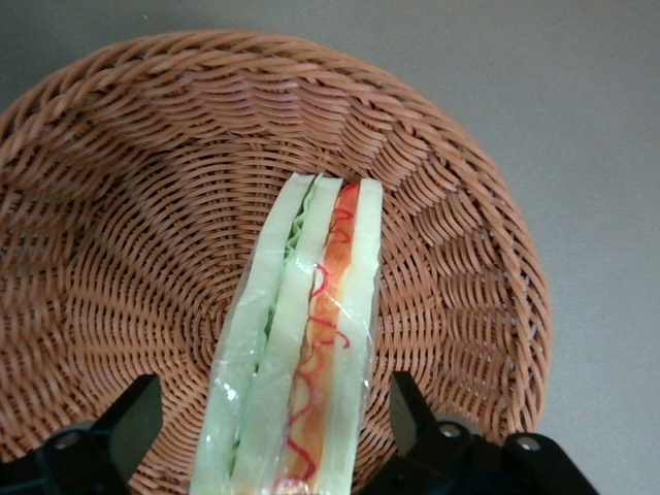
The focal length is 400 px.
What's the camera depth reading for point (568,197)? Answer in mm.

224

The sandwich @ (304,351) further away than point (609,130)?

no

What is the distance between the basket @ (124,206) and point (155,320), measured point to point? Answer in mm.

65

Is it point (205,462) or the basket @ (124,206) that's farther from the camera?

basket @ (124,206)

Give me the range from the camera to point (549,180). Answer in mm.

222

Compute the norm of the vector from point (568,197) to the sandwich @ (304,351). Answer in mm.

179

